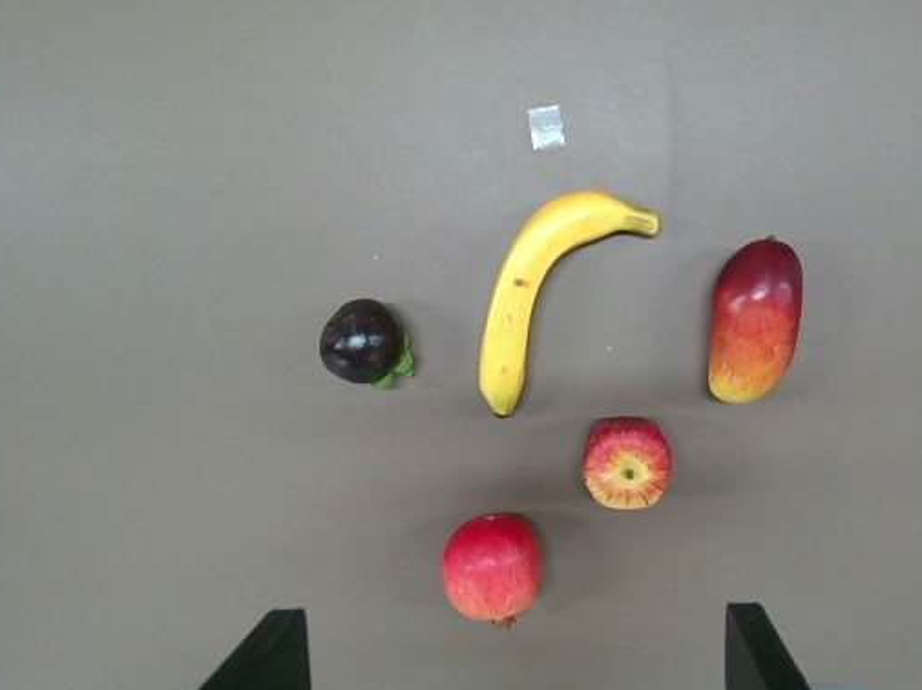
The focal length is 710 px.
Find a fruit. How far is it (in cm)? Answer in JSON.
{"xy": [756, 302], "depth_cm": 48.9}
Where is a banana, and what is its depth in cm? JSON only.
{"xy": [574, 219], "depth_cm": 50.3}
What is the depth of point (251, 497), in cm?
58.3
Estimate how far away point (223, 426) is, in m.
0.573
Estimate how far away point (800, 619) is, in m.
0.587
